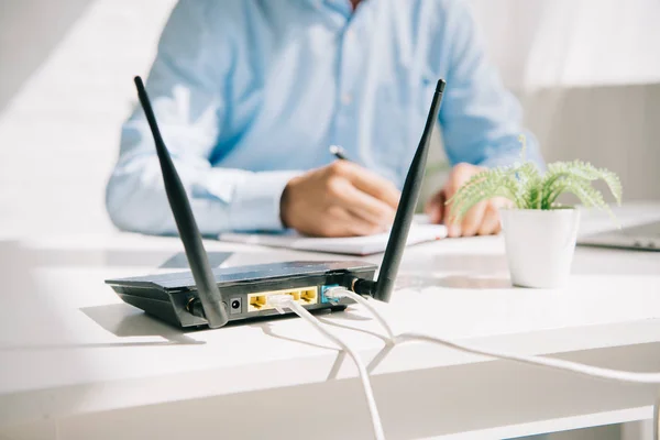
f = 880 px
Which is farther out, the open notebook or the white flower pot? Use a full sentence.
Depth comparison of the open notebook and the white flower pot: the farther is the open notebook.
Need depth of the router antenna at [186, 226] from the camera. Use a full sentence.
The router antenna at [186, 226] sits 23.6 in from the camera.
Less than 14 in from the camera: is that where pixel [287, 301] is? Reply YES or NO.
NO.
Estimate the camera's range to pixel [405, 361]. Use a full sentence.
Pixel [405, 361] sits 23.6 in from the camera.
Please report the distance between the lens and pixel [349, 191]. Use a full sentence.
Measured from the camera, pixel [349, 191] is 44.1 in away.
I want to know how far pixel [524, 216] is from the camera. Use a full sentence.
The estimated depth of pixel [524, 216] from the camera is 31.5 in.
